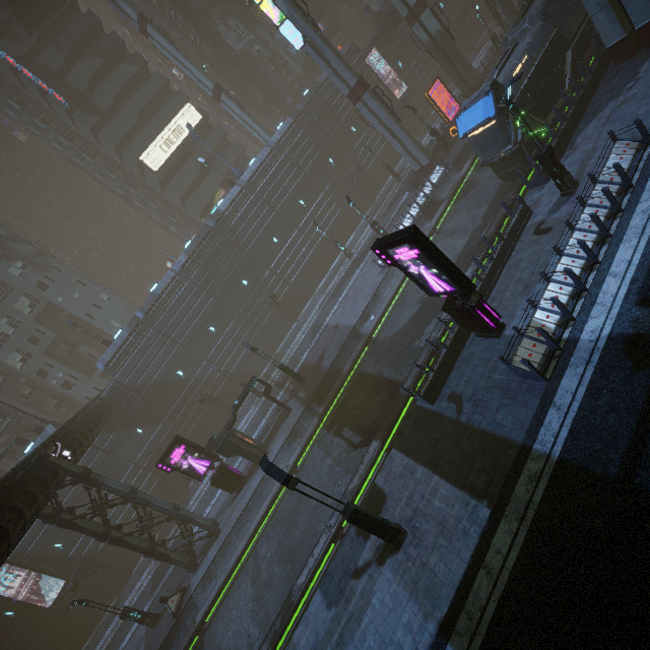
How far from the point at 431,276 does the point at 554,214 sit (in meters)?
7.57

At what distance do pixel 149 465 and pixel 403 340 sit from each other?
28.6m

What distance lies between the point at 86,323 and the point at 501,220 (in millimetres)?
51739

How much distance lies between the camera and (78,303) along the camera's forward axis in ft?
136

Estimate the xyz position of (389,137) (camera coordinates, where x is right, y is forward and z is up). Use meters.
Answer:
(5.86, 29.52, 17.02)

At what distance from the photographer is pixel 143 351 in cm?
3198

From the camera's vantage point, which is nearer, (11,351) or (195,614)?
(195,614)

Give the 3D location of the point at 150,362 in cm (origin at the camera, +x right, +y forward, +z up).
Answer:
(-1730, 3228, -368)

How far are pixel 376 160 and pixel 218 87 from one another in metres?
20.1

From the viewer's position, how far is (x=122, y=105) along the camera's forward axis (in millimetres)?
41875

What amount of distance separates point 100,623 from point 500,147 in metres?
51.1

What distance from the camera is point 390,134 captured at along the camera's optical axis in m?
29.2

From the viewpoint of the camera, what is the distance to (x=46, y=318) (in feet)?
142

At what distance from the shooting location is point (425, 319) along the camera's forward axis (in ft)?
65.0

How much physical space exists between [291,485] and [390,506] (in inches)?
192

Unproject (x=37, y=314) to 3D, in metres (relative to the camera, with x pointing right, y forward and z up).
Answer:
(-35.38, 39.94, 1.31)

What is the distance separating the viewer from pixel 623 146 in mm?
12977

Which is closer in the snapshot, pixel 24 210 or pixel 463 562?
pixel 463 562

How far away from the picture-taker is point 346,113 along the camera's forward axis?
40.1 metres

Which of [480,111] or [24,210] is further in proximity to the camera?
[24,210]

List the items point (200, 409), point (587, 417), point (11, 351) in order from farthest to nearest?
point (11, 351) → point (200, 409) → point (587, 417)

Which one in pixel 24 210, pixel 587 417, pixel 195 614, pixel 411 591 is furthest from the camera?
pixel 24 210

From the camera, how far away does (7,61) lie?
36.3m
